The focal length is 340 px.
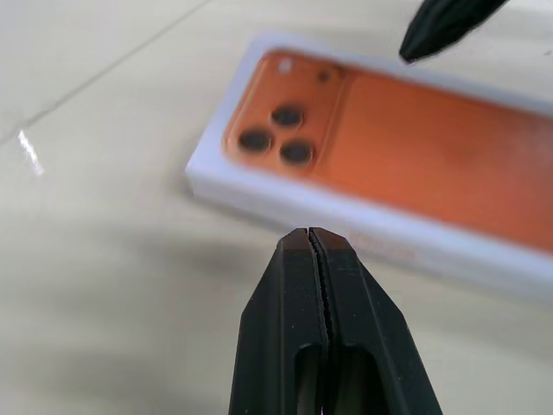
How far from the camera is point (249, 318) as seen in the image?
6.4 cm

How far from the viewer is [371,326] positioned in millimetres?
59

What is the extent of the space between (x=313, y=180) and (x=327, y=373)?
9.5cm

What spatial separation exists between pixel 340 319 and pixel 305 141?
0.11m

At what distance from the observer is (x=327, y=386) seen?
0.06m

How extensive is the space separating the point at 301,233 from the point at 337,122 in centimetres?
8.6

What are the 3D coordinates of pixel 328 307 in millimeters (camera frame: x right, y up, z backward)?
(10, -18, -63)

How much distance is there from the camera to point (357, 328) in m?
0.06

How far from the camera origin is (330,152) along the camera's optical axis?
150mm

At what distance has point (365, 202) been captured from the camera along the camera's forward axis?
5.50 inches

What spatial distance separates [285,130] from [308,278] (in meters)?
0.10

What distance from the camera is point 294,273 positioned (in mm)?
70

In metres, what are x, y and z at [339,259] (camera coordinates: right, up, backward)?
(0.013, -0.011, -0.072)

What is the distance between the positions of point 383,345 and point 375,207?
88 millimetres

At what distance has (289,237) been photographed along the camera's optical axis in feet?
0.28

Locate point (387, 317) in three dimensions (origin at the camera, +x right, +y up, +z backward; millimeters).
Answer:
(20, -20, -63)

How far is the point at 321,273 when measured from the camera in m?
0.07

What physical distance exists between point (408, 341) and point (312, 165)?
0.10 metres
